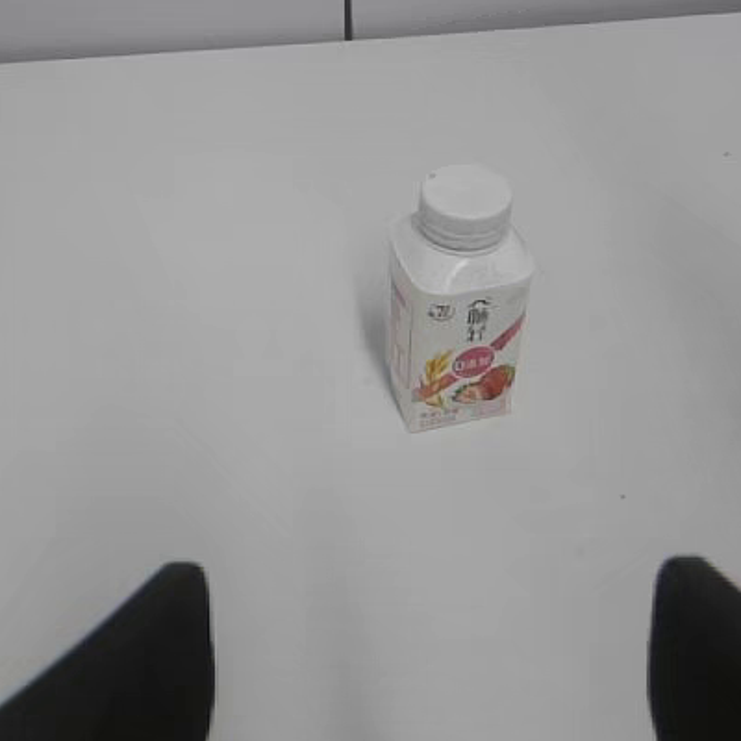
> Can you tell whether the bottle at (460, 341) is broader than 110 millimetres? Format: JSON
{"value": false}
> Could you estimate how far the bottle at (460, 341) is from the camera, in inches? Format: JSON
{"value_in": 14.4}
